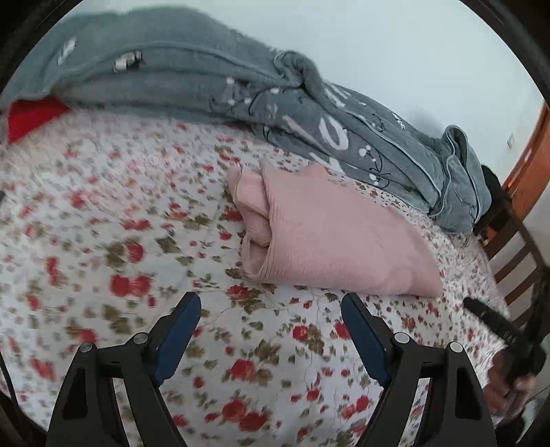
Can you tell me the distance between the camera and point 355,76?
0.569 meters

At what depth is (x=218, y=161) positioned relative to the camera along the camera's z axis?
34.2 centimetres

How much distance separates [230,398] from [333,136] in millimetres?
510

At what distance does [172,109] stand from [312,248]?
1.465 feet

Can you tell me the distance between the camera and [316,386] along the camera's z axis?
0.505 ft

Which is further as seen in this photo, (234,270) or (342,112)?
(342,112)

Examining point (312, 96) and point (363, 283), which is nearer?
point (363, 283)

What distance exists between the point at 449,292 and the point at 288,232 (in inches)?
15.29

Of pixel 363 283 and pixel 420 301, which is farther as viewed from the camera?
pixel 420 301

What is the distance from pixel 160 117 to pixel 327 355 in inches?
21.50

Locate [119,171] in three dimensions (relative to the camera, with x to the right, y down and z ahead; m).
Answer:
(-0.224, -0.098, 0.240)

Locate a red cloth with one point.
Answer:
(31,117)

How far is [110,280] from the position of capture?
14.8 cm

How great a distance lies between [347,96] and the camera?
50.7cm

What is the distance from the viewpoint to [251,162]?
385 mm

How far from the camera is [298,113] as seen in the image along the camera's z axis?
40.1 cm

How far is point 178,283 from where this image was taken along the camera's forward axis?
0.176 m

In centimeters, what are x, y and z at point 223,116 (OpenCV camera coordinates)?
(-11.4, -28.9, 43.3)
